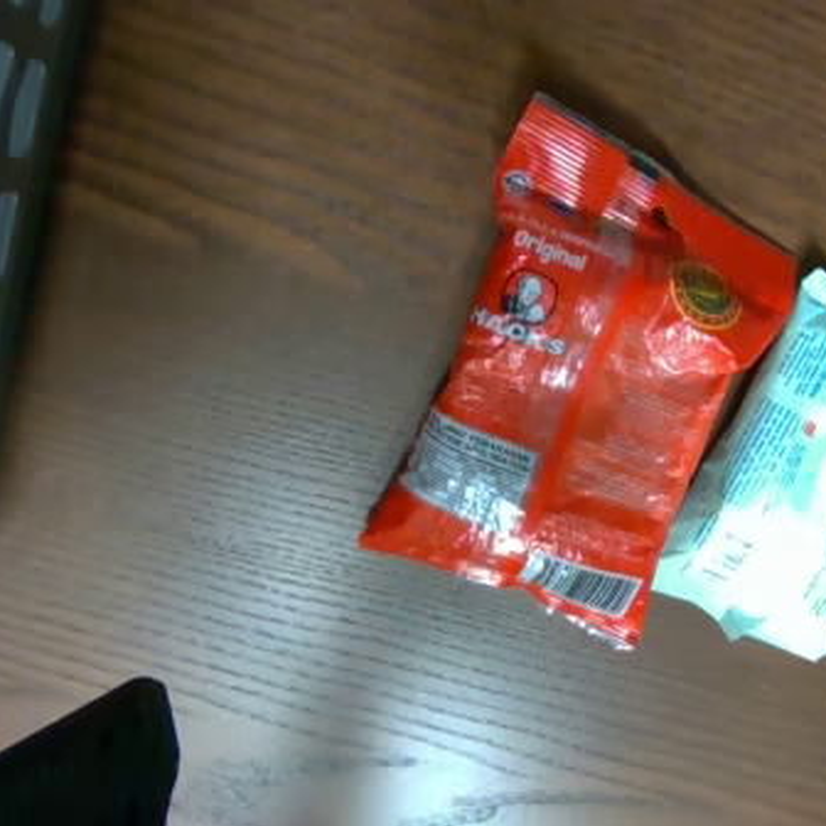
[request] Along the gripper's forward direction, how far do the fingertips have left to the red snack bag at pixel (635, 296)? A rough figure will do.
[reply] The red snack bag at pixel (635, 296): 18 cm.
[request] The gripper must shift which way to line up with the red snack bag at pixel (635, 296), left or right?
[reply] Going by the photo, right.
